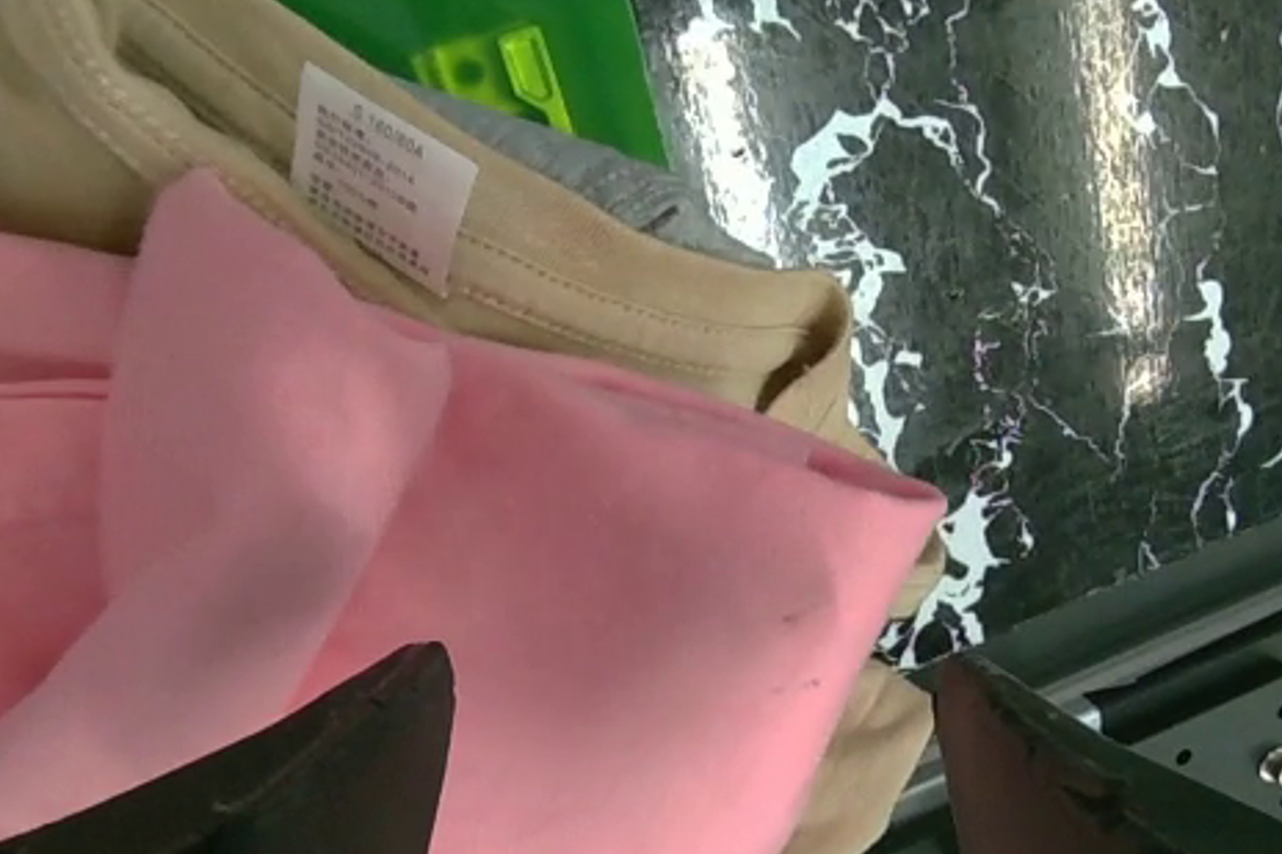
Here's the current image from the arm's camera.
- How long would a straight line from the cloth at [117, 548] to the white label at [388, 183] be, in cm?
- The vector from the cloth at [117, 548] to the white label at [388, 183] has a length of 7.2 centimetres.
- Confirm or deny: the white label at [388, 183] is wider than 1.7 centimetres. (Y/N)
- Y
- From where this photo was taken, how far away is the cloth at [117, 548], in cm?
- The camera sees the cloth at [117, 548] at a depth of 16.8 centimetres.
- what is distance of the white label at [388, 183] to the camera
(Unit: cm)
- From where the picture was taken, the white label at [388, 183] is about 17.2 centimetres away.
